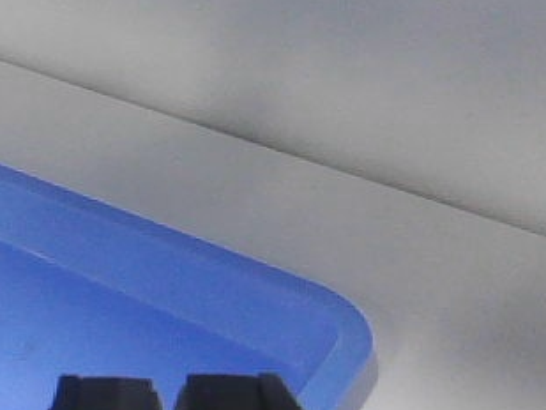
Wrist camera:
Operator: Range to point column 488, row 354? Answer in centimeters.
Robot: 42.7 cm.
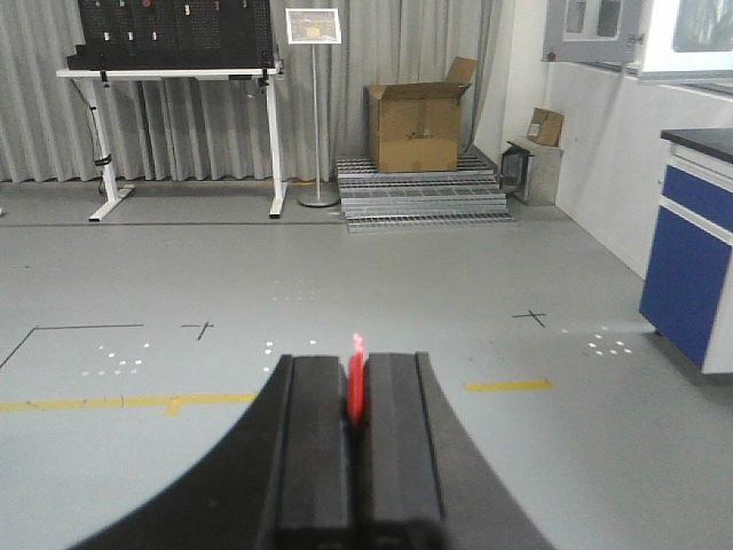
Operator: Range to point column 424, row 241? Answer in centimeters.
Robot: 290.2 cm.
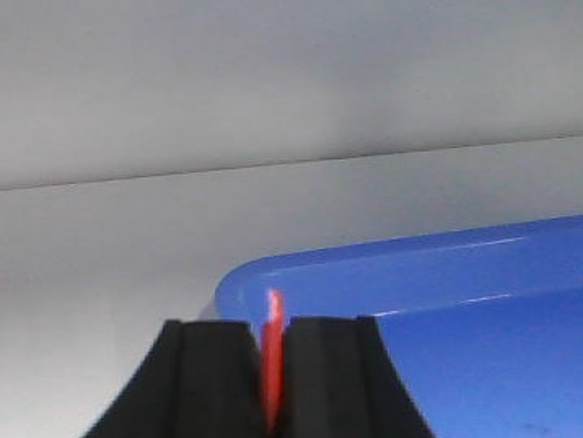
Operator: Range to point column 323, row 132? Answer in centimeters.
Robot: 57.2 cm.
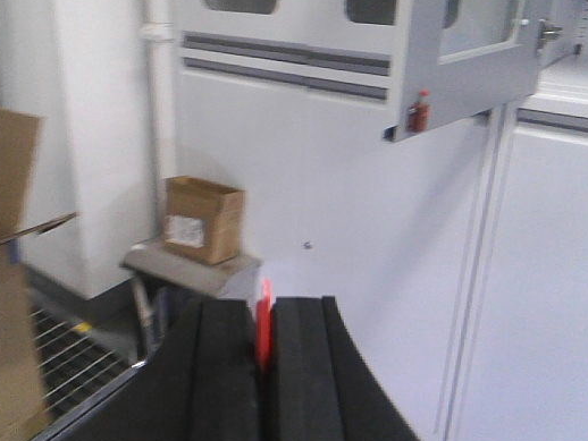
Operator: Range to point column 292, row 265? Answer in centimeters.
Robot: 146.4 cm.
